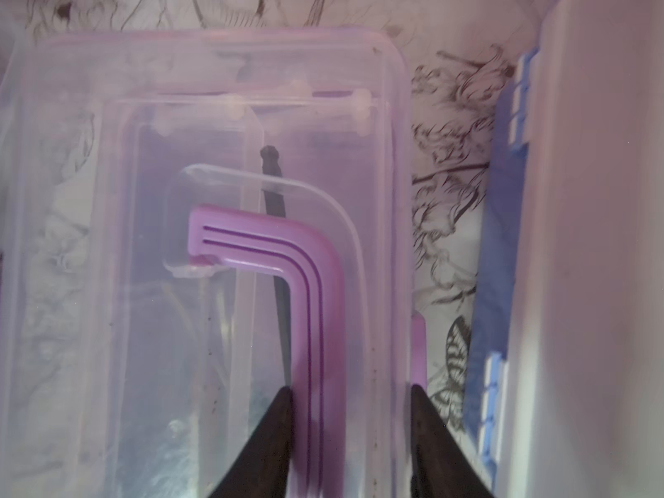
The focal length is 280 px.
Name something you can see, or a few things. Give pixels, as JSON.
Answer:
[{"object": "lilac handle", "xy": [321, 301]}]

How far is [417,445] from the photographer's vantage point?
0.076 meters

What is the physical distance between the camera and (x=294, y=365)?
8.7 cm

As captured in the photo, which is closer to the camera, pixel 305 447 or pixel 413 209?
pixel 305 447

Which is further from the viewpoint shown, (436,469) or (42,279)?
(42,279)

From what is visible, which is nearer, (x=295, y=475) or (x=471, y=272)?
(x=295, y=475)

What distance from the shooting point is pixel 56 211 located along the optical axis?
0.758ft

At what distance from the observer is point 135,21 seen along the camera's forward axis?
0.231m

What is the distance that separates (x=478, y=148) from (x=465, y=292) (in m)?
0.105

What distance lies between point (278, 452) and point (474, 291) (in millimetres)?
181

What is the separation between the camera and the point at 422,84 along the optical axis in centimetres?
21.2

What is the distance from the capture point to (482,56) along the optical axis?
0.685 feet

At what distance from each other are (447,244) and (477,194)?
43 millimetres

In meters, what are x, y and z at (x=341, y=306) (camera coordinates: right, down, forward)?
(0.003, 0.017, 0.091)

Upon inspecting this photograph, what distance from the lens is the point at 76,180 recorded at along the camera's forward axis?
22.9 cm

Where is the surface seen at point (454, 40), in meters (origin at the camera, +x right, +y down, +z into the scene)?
(0.096, -0.152, 0.211)

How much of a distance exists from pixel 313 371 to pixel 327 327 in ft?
0.041

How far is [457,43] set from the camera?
0.210 meters
